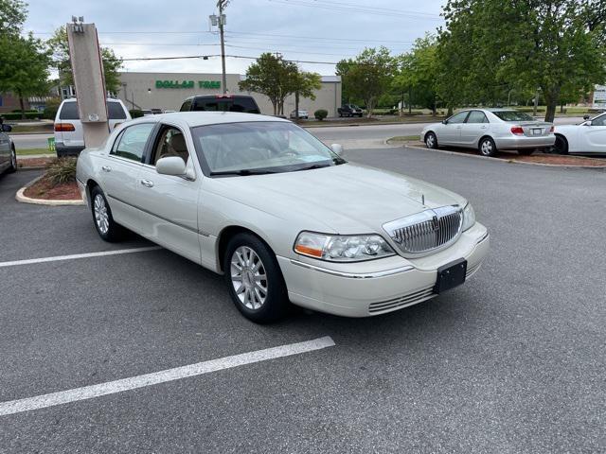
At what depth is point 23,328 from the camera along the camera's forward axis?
368cm

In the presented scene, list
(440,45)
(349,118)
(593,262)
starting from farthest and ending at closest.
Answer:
(349,118) → (440,45) → (593,262)

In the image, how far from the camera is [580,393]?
2.79 metres

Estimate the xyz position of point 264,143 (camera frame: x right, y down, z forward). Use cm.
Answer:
(-36, -80, 447)

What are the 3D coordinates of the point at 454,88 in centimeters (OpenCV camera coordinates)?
(627, -576, 1952)

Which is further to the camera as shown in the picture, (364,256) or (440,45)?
(440,45)

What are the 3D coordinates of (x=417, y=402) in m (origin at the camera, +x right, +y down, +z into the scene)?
(0.67, 1.03, 2.75)

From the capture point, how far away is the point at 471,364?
10.3 feet

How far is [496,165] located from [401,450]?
11872mm

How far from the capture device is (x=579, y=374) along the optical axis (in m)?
2.99

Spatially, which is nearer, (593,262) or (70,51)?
(593,262)

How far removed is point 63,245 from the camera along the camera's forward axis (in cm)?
584

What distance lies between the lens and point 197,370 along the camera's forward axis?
3.11 metres

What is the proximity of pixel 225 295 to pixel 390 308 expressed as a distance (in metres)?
1.73

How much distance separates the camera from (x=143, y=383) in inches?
117

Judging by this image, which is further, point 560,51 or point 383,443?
point 560,51

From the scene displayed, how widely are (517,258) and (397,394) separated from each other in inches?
119

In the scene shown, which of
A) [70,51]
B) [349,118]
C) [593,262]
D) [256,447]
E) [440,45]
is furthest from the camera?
[349,118]

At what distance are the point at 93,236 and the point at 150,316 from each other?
111 inches

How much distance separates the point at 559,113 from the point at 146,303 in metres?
65.7

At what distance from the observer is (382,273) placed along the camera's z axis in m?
3.04

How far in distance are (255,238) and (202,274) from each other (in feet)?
5.19

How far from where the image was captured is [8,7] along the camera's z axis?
3956cm
